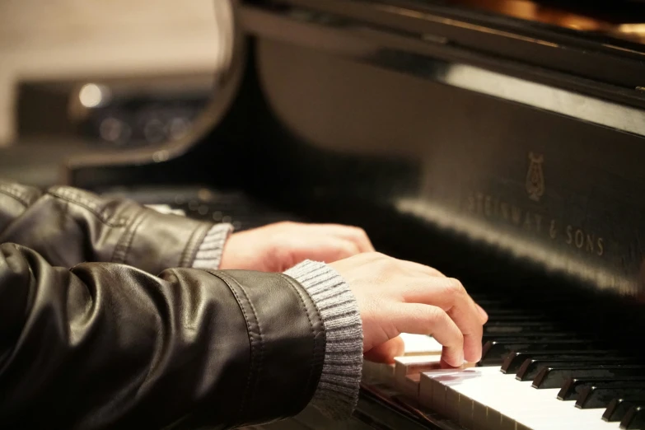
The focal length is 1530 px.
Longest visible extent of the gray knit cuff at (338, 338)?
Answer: 101 mm
